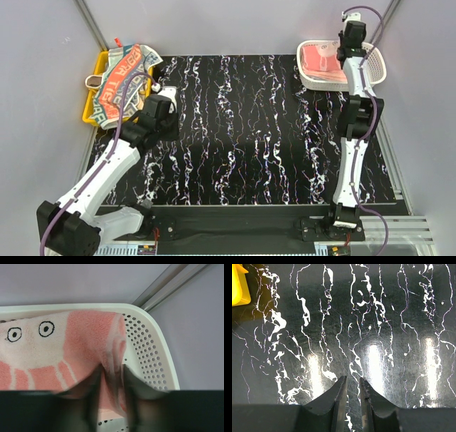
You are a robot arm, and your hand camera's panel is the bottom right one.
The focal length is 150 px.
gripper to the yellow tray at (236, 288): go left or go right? Left
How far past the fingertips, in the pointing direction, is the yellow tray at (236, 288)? 14.4 cm
